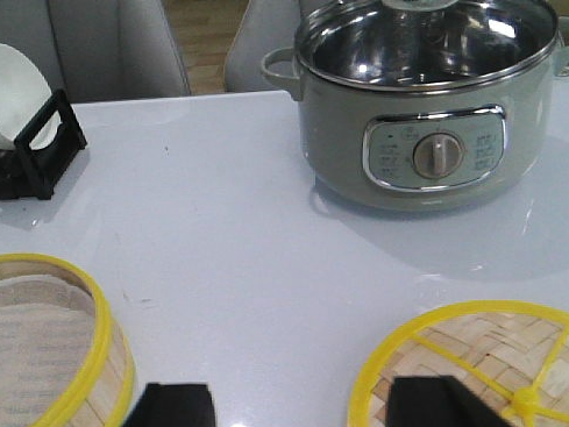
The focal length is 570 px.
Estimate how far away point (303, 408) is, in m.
0.427
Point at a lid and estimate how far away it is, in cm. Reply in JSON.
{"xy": [358, 43], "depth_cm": 59.6}
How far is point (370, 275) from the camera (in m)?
0.519
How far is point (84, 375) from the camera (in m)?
0.388
